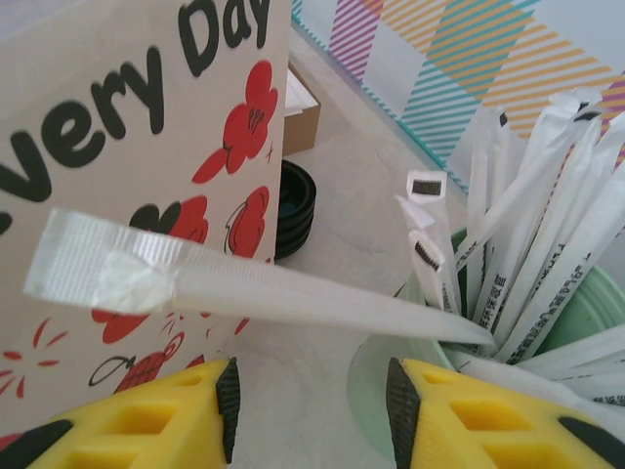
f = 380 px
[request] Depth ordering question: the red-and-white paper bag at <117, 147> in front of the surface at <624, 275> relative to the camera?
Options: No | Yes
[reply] Yes
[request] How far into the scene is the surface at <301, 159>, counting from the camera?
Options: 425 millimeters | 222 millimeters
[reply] 425 millimeters
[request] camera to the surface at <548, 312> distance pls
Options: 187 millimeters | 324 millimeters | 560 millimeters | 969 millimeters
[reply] 187 millimeters
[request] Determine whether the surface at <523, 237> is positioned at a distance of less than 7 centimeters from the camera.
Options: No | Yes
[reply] No
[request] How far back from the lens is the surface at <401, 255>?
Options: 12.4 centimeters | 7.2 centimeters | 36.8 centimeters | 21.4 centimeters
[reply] 36.8 centimeters
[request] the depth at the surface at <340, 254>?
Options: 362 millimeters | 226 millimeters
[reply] 362 millimeters
